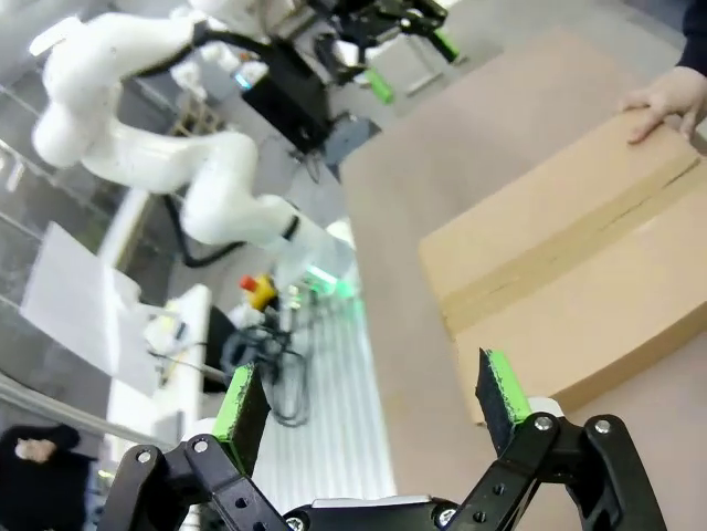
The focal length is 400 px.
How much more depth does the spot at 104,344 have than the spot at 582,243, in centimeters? 39.3 cm
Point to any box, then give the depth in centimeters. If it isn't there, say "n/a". 565,277, 35.3 cm
